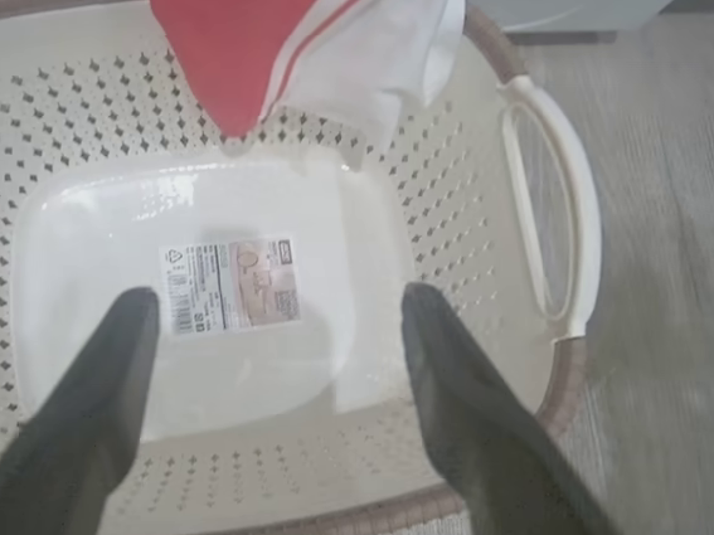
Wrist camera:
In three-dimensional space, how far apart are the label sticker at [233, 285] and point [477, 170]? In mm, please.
185 millimetres
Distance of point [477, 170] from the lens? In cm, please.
28.7 centimetres
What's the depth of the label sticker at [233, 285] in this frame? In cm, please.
40.1 centimetres
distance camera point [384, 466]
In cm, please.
27.2 centimetres
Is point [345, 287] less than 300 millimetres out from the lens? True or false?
False
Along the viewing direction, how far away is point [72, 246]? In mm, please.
386 millimetres
